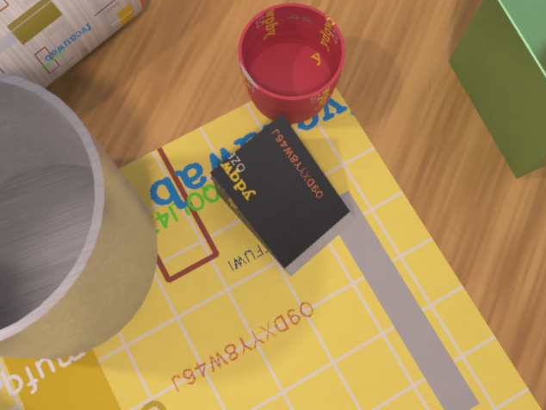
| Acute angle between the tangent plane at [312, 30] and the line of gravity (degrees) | 5° |
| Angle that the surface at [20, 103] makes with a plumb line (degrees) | 0° |
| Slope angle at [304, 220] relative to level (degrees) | 31° |
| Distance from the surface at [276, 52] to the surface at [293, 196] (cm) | 7.6 centimeters |
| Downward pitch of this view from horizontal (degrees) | 75° |
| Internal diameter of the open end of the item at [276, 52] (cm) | 4.4 centimeters |
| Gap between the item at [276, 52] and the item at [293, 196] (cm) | 0.5 centimeters |
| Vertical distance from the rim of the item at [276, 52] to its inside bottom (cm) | 2.8 centimeters |
